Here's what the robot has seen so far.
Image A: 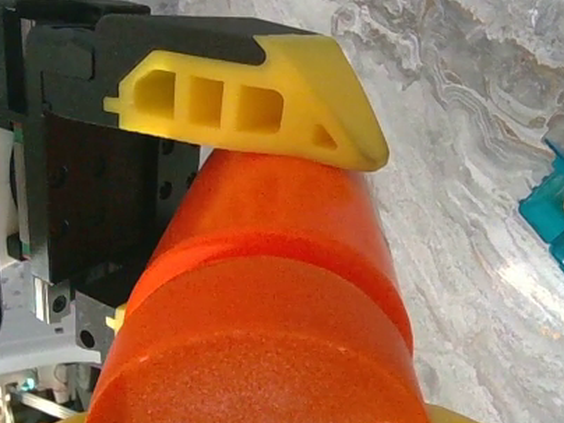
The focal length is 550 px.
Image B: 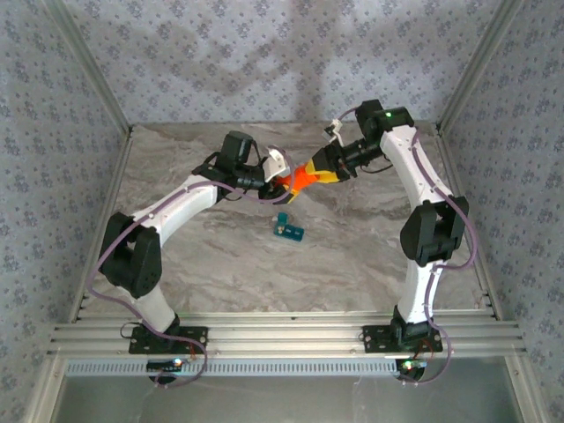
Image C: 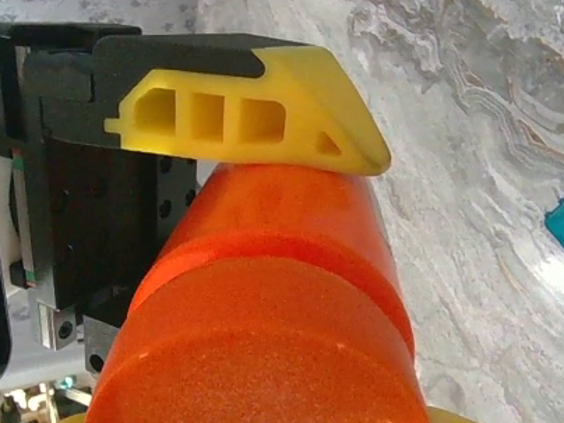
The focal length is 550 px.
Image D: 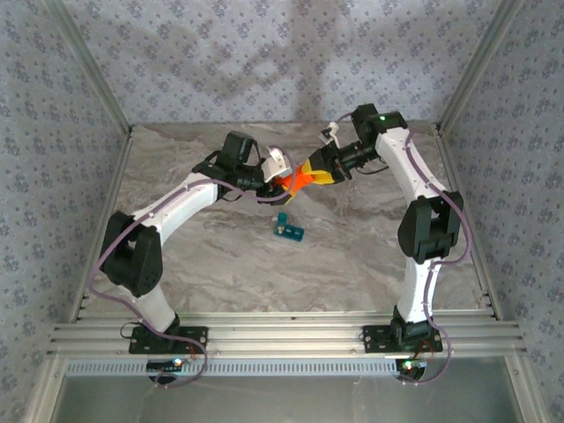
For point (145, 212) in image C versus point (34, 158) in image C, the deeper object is point (145, 212) in image C.
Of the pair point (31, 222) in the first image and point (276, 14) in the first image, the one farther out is point (276, 14) in the first image.
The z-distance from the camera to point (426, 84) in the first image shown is 377 millimetres.
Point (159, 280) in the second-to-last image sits 93 millimetres from the camera.
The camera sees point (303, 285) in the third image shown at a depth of 79 millimetres.
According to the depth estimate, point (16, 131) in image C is 140 millimetres from the camera.
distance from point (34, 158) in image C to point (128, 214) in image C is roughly 40 millimetres
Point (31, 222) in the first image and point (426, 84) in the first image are 295 millimetres apart.
